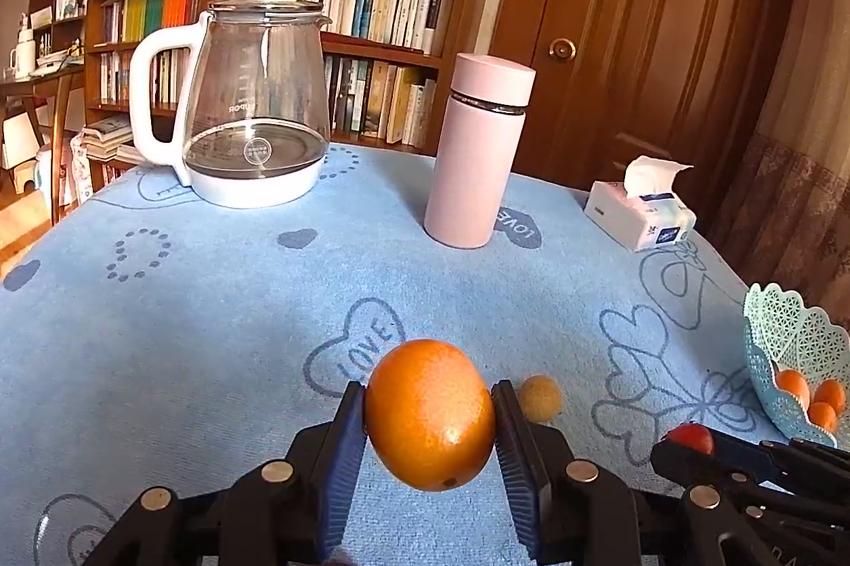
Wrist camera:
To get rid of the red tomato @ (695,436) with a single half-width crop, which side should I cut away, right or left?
right
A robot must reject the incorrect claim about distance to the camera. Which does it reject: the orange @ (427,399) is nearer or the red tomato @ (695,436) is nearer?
the red tomato is nearer
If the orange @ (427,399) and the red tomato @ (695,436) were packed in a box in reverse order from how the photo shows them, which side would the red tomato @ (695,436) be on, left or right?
left
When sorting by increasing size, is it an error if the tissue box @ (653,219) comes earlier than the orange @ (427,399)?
yes
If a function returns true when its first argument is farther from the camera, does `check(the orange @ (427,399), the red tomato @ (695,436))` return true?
no
